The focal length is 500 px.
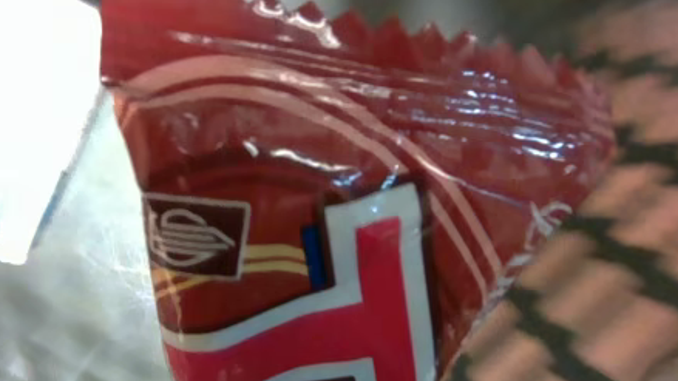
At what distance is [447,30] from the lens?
9.10 inches

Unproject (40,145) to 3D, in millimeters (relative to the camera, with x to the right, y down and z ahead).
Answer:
(-140, -21, 226)

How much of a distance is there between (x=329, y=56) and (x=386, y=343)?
0.113 ft

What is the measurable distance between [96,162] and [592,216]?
0.211m

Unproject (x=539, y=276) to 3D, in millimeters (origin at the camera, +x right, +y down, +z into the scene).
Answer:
(70, 30, 179)

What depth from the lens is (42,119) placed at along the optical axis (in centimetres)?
22.3

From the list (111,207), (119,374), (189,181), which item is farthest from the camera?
(119,374)

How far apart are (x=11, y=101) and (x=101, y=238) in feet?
0.247

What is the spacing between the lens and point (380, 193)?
5.8 cm

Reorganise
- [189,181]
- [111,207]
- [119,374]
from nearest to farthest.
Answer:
[189,181], [111,207], [119,374]

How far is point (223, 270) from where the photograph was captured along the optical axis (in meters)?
0.057

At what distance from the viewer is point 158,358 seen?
0.889 ft

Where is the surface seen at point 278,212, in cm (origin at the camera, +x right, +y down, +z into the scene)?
(-0.7, 0.3, 5.7)

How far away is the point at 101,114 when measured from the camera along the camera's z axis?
226 millimetres

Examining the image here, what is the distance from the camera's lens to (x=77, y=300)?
0.254m

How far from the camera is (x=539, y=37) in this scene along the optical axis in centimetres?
22.7

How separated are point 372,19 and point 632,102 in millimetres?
108

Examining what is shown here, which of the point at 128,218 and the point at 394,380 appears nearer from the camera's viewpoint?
the point at 394,380

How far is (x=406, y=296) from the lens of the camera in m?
0.060

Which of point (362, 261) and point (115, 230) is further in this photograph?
point (115, 230)

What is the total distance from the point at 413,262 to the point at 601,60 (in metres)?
0.176
